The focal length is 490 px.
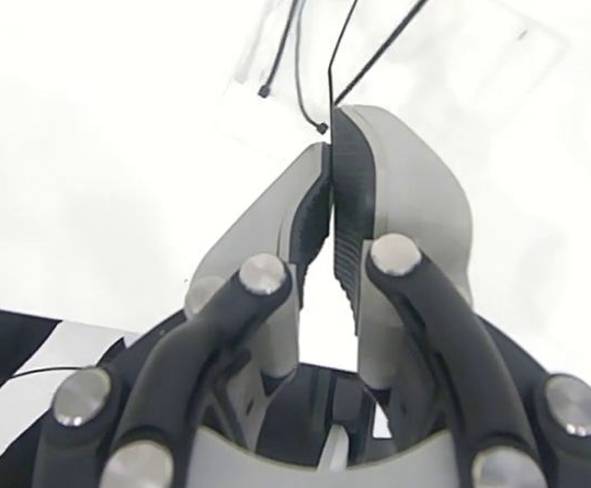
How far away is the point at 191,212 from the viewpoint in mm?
266

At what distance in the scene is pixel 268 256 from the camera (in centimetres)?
9.2

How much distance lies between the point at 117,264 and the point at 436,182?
24.6 cm

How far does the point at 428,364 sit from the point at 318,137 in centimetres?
15.7

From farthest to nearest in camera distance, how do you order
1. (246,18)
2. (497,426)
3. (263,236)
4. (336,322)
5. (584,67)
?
(336,322)
(246,18)
(584,67)
(263,236)
(497,426)

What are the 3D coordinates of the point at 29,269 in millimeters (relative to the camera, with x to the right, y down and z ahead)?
(-167, 11, 330)

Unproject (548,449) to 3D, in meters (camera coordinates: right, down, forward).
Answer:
(0.034, 0.026, 0.070)

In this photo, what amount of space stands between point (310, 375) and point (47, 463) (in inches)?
29.91

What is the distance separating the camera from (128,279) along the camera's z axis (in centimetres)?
31.0

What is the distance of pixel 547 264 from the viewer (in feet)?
0.742

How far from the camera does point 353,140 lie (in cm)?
11.1

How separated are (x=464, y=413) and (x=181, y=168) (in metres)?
0.209

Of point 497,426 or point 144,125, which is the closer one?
point 497,426

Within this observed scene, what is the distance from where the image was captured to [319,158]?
118 millimetres

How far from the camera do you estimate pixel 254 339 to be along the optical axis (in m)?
0.084

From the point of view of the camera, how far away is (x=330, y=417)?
820 millimetres

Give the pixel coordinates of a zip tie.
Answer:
(345, 33)
